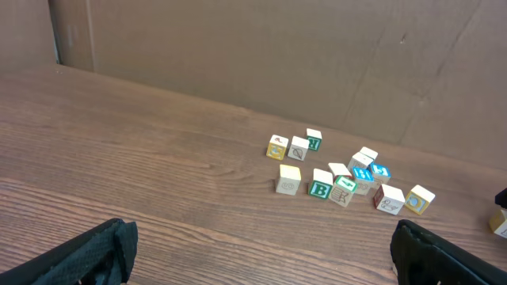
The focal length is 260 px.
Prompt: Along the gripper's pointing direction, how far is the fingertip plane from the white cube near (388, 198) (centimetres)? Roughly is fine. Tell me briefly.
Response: About 23 centimetres.

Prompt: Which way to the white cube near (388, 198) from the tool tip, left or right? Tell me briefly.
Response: Right!

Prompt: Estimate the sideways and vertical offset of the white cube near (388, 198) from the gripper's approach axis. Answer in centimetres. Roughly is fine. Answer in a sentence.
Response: Shift 20 centimetres right and 17 centimetres down.

